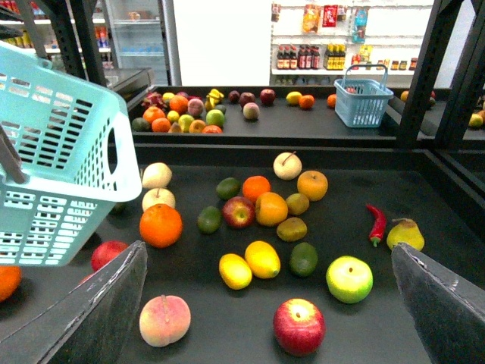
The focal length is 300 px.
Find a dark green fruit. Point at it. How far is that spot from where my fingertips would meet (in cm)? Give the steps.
Where the fingertips would meet: at (266, 253), depth ≈ 10.0 cm
Dark green fruit: at (304, 258), depth ≈ 61.6 cm
Ahead = object depth − fingertip depth = 61.6 − 10.0 = 51.6 cm
Right of the fingertips ≈ 11.8 cm
Down from the fingertips ≈ 12.7 cm
Total distance = √(ahead² + right² + down²) = √(51.6² + 11.8² + 12.7²) = 54.4 cm
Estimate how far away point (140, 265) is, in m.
0.095
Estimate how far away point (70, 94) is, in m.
0.517
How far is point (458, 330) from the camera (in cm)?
7.3
